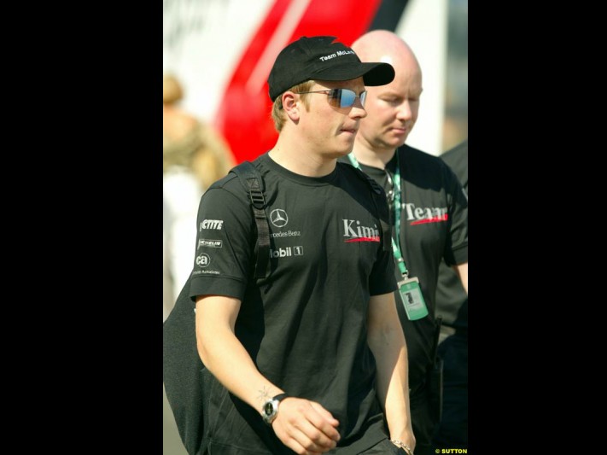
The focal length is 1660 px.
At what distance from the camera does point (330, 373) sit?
18.8 ft

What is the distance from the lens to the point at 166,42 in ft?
49.5

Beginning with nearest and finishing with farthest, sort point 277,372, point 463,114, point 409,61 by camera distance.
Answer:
point 277,372, point 409,61, point 463,114

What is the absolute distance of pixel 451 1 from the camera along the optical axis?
15.4 metres

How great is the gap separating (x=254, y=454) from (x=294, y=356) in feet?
1.19

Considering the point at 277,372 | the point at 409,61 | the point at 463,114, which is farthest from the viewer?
the point at 463,114

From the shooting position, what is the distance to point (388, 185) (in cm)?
878

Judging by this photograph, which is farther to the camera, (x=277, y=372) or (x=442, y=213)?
(x=442, y=213)

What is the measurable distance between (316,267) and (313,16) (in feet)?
35.4

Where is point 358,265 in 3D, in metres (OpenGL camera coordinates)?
(0.20, -0.13, -5.93)

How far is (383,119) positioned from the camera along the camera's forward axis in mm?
8552

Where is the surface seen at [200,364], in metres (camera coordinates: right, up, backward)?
(-0.38, -0.51, -6.17)

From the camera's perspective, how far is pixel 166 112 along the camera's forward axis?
16.2 metres

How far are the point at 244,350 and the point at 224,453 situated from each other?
1.79ft

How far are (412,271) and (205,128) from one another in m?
8.10

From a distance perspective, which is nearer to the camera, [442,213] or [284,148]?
[284,148]

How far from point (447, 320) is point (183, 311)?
421cm

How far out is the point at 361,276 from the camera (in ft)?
19.6

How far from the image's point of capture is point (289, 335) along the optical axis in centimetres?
567

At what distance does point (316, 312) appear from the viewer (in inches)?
225

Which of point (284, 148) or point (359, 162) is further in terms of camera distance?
point (359, 162)

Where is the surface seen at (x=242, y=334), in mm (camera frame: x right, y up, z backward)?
(-213, -370, -5752)

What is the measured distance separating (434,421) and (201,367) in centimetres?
308
